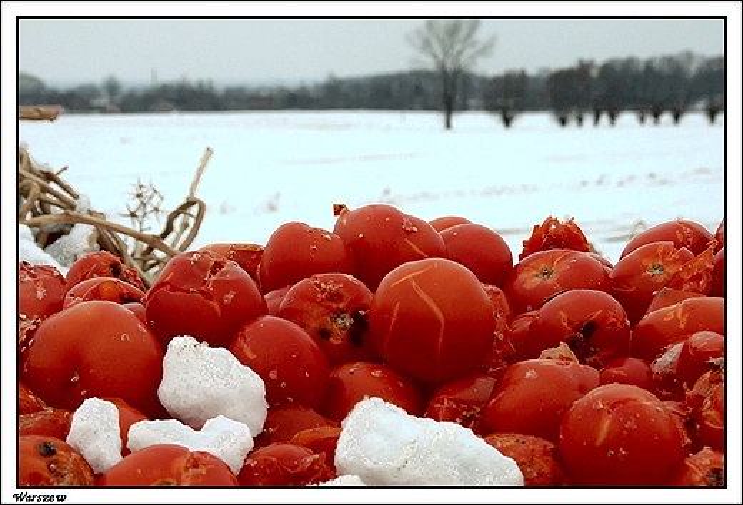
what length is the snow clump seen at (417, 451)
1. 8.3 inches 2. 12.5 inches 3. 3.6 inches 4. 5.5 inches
3. 3.6 inches
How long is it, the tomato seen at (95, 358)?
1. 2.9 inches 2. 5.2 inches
1. 2.9 inches
